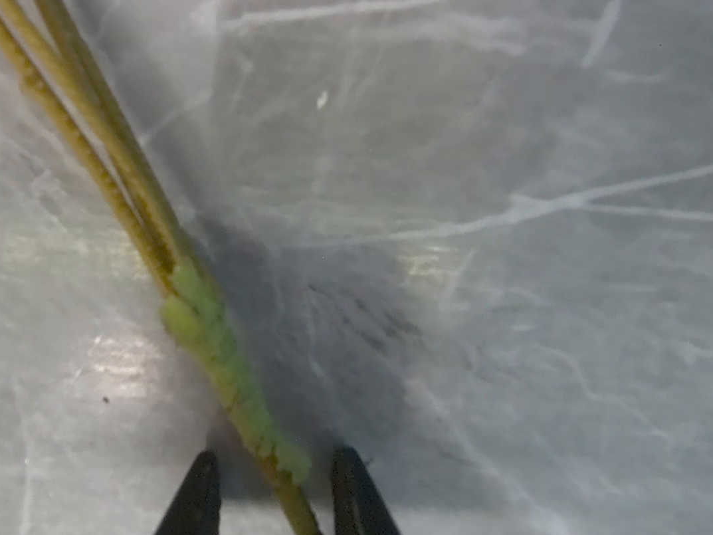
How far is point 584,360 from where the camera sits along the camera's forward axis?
4.04 inches

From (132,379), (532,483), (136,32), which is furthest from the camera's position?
(532,483)

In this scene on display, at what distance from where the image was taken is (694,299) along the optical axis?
0.10m

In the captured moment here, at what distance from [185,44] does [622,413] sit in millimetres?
111

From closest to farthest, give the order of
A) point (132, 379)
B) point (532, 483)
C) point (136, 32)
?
point (136, 32) < point (132, 379) < point (532, 483)

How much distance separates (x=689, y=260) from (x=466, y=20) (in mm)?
62

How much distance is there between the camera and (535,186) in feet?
0.29

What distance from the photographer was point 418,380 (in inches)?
3.87

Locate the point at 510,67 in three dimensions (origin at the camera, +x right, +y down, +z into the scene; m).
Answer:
(0.026, -0.033, 0.081)

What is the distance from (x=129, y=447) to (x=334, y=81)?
0.08 metres

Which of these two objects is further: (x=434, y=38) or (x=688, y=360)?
(x=688, y=360)

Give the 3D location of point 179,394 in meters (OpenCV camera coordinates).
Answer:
(-0.037, 0.024, 0.091)

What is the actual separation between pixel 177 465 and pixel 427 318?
61mm

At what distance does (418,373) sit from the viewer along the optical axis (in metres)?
0.10

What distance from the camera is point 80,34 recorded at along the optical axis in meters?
0.07

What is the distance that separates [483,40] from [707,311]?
6.8 cm

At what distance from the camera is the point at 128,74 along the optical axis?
2.75 inches

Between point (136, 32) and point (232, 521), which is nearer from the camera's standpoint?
point (136, 32)

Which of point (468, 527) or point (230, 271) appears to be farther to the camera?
point (468, 527)

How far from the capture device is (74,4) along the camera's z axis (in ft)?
0.21

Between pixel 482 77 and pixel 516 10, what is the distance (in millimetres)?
11

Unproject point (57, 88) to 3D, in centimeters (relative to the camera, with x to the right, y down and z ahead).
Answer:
(-5.4, -3.0, 7.0)

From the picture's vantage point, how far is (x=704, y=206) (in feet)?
0.32
